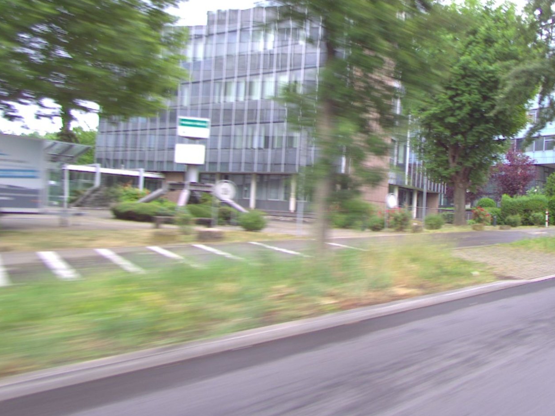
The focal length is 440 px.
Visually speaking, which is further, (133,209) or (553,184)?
(553,184)

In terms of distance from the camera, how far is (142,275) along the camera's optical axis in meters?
5.91

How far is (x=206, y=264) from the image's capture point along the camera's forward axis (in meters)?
6.50

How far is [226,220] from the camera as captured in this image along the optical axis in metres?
22.6

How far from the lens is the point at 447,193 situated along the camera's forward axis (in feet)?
154

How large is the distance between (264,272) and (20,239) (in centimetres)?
657

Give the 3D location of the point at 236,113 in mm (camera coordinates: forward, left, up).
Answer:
(35153, 3132, 7127)

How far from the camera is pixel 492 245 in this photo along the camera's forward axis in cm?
1346

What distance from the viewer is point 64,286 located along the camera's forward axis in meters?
6.07

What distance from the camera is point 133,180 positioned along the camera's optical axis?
141 ft

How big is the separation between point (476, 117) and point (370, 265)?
16937 millimetres

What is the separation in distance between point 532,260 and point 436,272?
4.70 metres

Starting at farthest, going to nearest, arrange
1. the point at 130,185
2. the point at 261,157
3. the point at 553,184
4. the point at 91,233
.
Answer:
the point at 130,185 > the point at 553,184 > the point at 261,157 > the point at 91,233

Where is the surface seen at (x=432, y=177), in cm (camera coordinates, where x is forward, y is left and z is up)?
(2344, -846, 163)

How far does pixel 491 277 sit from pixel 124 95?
32.1 ft

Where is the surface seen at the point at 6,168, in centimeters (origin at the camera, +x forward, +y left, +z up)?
(1274, 715, 101)

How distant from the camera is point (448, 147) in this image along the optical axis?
78.4 ft

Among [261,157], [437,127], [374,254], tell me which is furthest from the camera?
[261,157]

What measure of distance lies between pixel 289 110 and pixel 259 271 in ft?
9.27

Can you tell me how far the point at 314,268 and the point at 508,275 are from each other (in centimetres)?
474

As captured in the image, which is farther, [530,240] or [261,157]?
[261,157]

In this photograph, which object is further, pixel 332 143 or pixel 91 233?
pixel 91 233

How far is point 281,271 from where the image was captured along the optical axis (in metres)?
6.78
